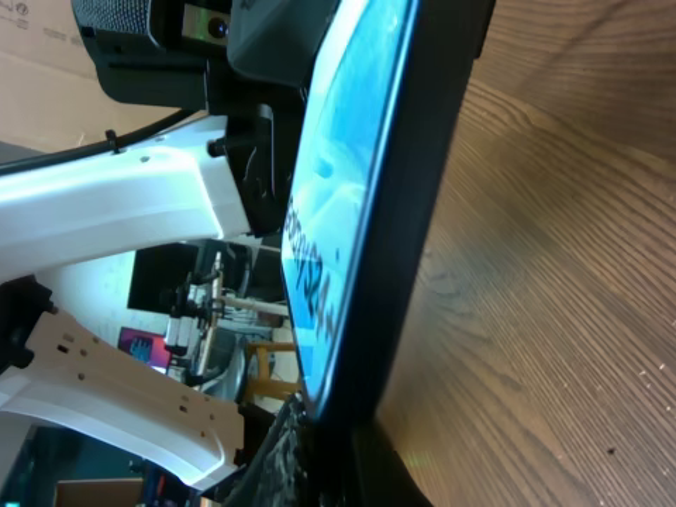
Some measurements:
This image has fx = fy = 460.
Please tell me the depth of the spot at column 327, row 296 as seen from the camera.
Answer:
6.0 cm
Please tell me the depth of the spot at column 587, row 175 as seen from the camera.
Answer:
29.4 cm
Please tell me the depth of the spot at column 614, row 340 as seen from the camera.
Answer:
25.4 cm
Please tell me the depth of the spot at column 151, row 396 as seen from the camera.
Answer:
35.7 cm
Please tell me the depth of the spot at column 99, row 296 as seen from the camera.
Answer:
383.1 cm
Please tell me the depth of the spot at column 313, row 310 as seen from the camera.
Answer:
6.9 cm
